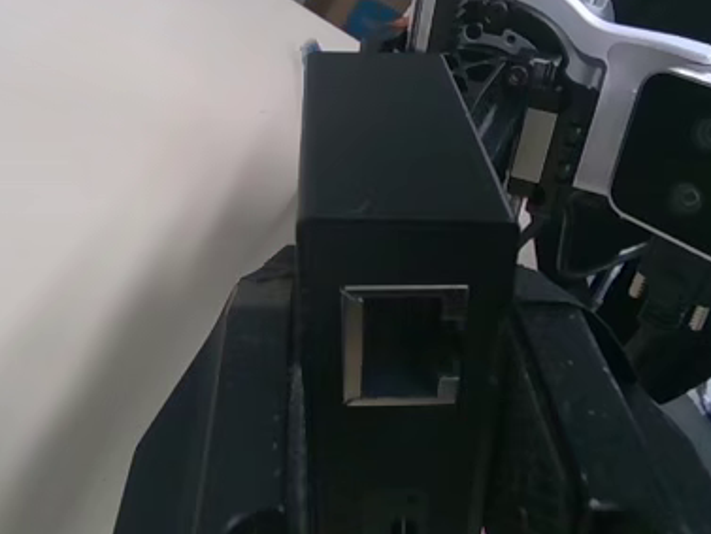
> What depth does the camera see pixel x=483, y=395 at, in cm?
Roughly 7.5 centimeters from the viewpoint.
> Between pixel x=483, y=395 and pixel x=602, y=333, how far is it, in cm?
Looks like 1.4 centimeters.
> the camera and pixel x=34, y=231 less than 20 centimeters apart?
no
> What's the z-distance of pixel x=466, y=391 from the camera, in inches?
Roughly 3.0 inches.
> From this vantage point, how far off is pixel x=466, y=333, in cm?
Looks like 7.3 centimeters.
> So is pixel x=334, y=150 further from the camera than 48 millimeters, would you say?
yes
